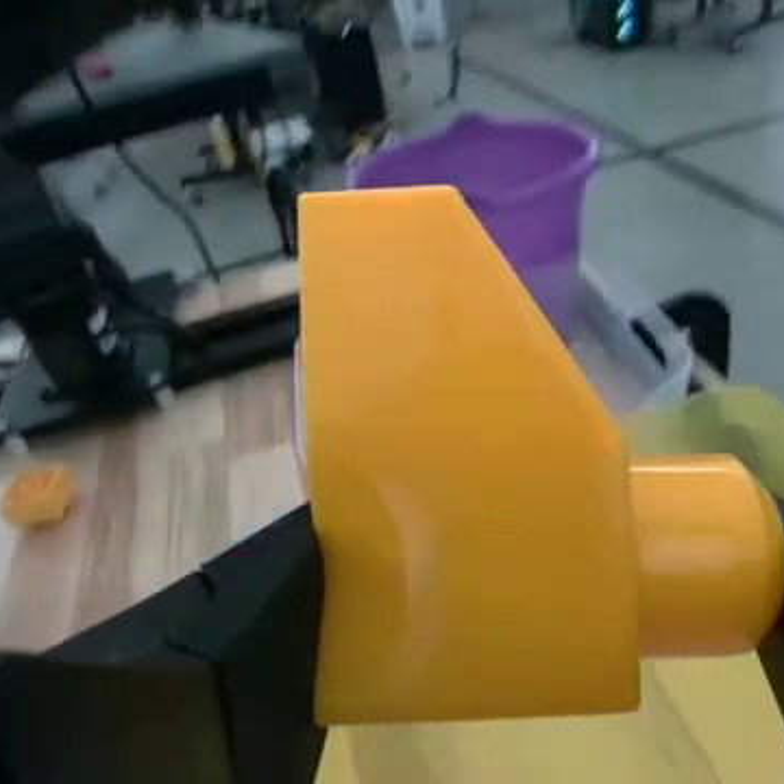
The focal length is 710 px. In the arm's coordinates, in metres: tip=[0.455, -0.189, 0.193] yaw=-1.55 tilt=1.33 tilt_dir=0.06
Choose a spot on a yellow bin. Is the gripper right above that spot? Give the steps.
Yellow bin: pixel (695, 724)
Spot straight below the gripper: (551, 514)
Offset right in the image ≈ 0.045 m
Offset up in the image ≈ 0.078 m (measured parallel to the ground, though from here the point appears below the landing spot)
Image right, in the arm's axes = (cos(yaw), sin(yaw)) = (cos(-1.55), sin(-1.55)) = (0.021, -1.000)
Image up, in the arm's axes = (-sin(yaw), cos(yaw)) = (1.000, 0.021)
Move = offset right · image right + offset up · image up = 0.045 · (0.021, -1.000) + 0.078 · (1.000, 0.021) = (0.079, -0.043) m
Target = tip + move = (0.455, -0.189) + (0.079, -0.043) = (0.534, -0.232) m
Length of the move = √(0.079² + (-0.043)²) = 0.090 m
Lined up (within 0.02 m)? 0.090 ≥ 0.02, so no
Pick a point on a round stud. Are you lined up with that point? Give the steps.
Round stud: pixel (711, 554)
Spot straight below the gripper: (551, 514)
Offset right in the image ≈ 0.019 m
Offset up in the image ≈ -0.021 m
Image right, in the arm's axes = (cos(yaw), sin(yaw)) = (cos(-1.55), sin(-1.55)) = (0.021, -1.000)
Image up, in the arm's axes = (-sin(yaw), cos(yaw)) = (1.000, 0.021)
Move = offset right · image right + offset up · image up = 0.019 · (0.021, -1.000) + (-0.021) · (1.000, 0.021) = (-0.021, -0.019) m
Target = tip + move = (0.455, -0.189) + (-0.021, -0.019) = (0.434, -0.208) m
Length of the move = √((-0.021)² + (-0.019)²) = 0.028 m
Lined up (within 0.02 m)? 0.028 ≥ 0.02, so no
